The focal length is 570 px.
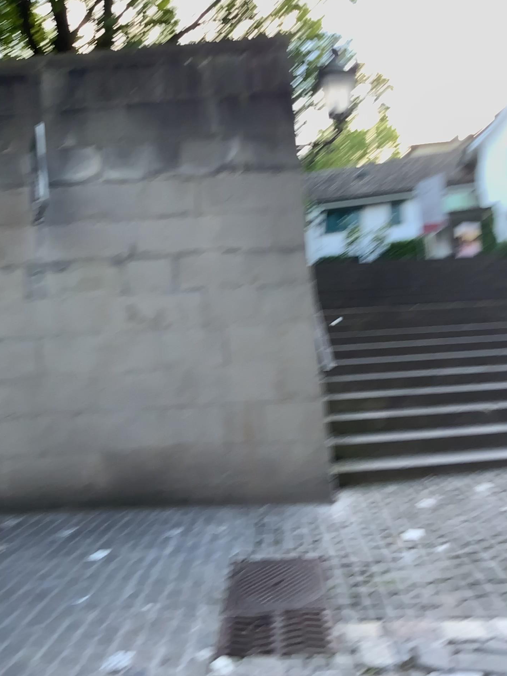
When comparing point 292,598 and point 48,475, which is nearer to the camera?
point 292,598

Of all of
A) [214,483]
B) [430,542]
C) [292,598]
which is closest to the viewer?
[292,598]

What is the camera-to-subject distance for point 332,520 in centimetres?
379

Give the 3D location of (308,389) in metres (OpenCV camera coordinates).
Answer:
(0.40, 0.38, 4.18)

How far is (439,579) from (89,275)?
3.09 metres

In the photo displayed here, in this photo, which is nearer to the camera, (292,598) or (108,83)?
(292,598)

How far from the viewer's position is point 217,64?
4.25 m

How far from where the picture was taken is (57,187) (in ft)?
14.1

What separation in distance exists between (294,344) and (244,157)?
1.45m

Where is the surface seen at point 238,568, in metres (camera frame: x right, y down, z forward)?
(-0.08, 1.28, 3.16)

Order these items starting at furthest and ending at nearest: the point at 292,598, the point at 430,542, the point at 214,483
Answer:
the point at 214,483
the point at 430,542
the point at 292,598

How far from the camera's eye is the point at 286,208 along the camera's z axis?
4.22m

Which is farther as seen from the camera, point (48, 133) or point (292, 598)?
point (48, 133)

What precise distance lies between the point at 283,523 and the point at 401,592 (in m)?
1.12

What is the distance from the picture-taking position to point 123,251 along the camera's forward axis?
4.27m

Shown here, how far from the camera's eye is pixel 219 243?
4.23 metres

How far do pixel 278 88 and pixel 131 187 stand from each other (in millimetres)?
1333

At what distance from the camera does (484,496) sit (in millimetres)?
4057

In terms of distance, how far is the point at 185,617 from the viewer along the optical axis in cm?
268

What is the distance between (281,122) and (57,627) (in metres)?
3.53

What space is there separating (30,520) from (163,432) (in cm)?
112

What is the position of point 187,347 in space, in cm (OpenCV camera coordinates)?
(-49, 7, 423)

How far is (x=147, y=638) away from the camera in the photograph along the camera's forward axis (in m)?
2.51
